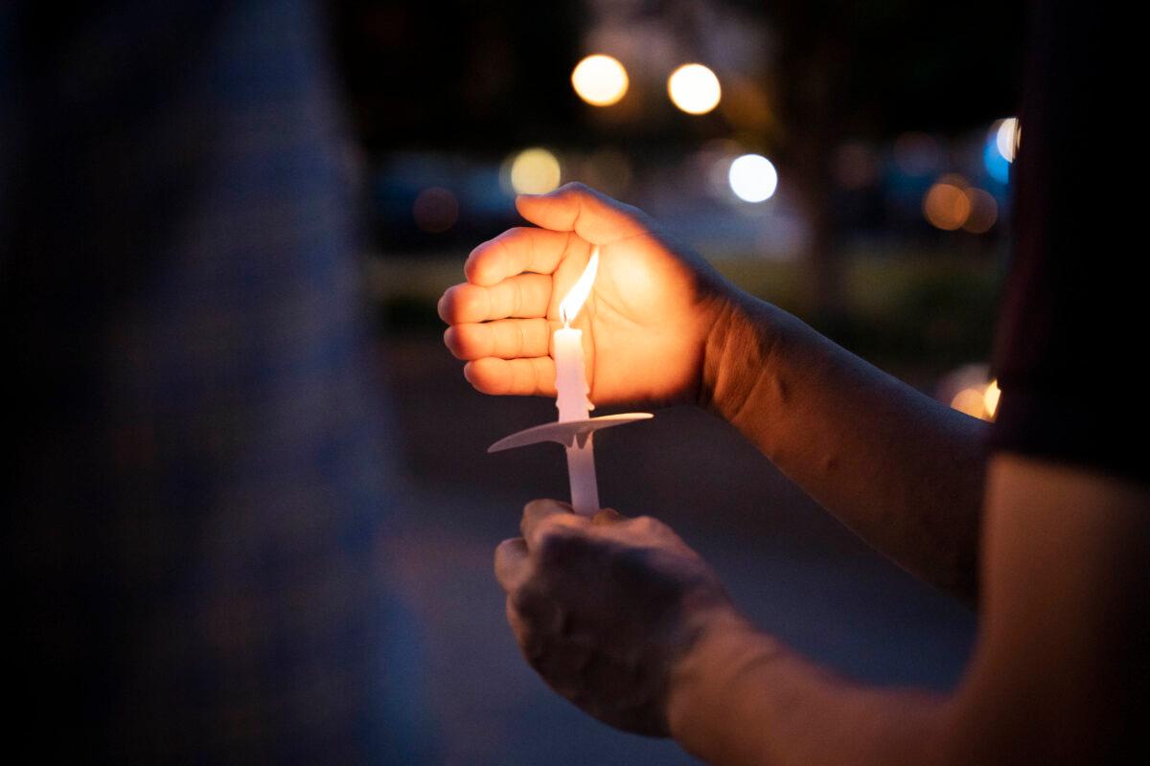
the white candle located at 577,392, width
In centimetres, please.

around 1.8 centimetres

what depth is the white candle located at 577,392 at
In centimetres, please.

around 96.9 centimetres

